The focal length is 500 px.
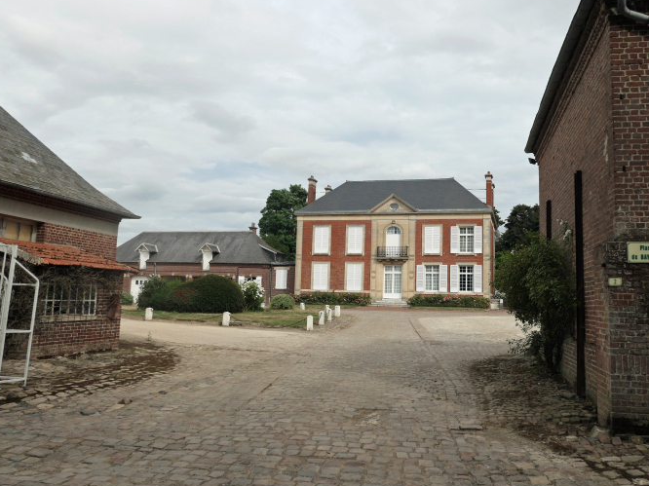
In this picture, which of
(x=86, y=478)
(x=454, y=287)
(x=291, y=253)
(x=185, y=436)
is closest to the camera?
(x=86, y=478)

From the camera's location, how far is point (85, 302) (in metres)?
10.5

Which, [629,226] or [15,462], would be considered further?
[629,226]

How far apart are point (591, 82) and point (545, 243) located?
2985 mm

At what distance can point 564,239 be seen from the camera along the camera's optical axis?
26.0 feet

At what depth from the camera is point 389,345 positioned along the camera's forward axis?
1393 cm

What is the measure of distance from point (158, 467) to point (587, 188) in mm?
6063

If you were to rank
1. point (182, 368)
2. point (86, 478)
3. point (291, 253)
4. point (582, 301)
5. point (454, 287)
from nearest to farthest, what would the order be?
point (86, 478) < point (582, 301) < point (182, 368) < point (454, 287) < point (291, 253)

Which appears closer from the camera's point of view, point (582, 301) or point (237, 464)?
point (237, 464)

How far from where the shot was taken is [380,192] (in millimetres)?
38961

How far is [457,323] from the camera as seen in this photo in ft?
68.2

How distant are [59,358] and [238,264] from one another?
2823 centimetres

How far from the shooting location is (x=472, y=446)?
5.15 meters

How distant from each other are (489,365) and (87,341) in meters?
8.30

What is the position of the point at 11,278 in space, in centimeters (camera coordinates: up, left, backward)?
(-50, 446, -709)

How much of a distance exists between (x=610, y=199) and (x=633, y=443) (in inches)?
99.3

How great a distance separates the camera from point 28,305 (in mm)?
8872

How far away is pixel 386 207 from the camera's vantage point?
36.8 metres

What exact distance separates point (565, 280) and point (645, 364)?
7.63ft

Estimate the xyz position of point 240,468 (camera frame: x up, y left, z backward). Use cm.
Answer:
(-197, 73, -439)

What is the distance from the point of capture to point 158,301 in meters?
23.2

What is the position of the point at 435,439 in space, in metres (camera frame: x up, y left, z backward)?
(-2.09, -1.17, -5.37)

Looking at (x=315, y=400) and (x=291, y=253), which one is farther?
(x=291, y=253)
